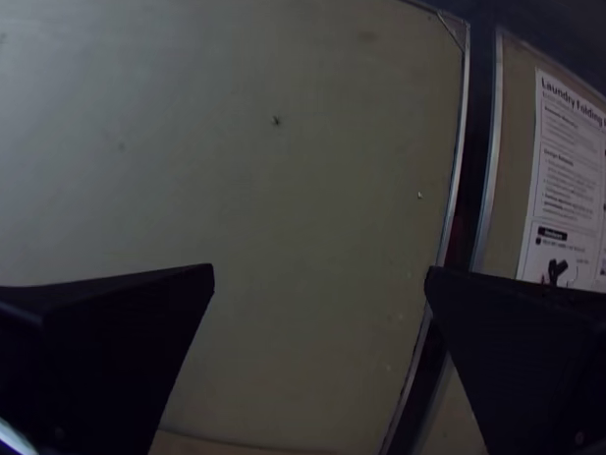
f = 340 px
Input: Give me the range from the camera to the spot at pixel (162, 433).
(A) 0.826 metres
(B) 0.558 metres
Output: (B) 0.558 metres
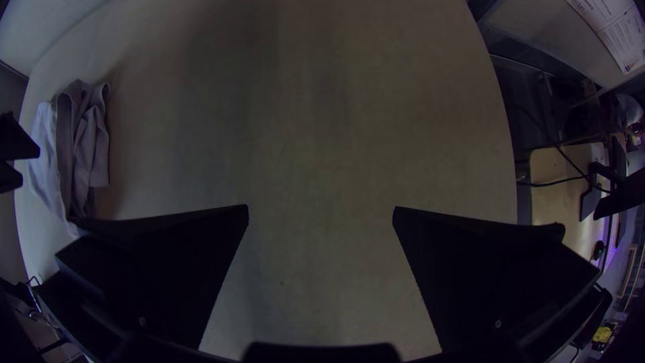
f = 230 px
Input: Give me the range from the camera to the spot at pixel (487, 122).
(A) 0.224 metres
(B) 0.444 metres
Output: (A) 0.224 metres
